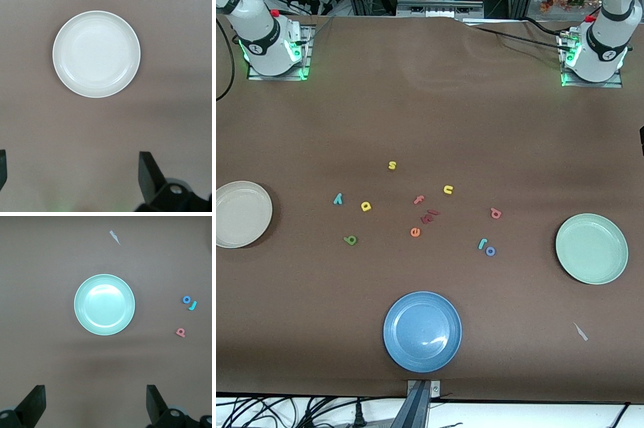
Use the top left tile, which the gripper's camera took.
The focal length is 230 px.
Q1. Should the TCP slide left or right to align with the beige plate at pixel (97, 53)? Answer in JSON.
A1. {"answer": "right"}

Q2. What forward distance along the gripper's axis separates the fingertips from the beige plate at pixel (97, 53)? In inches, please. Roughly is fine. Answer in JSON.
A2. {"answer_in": 15}

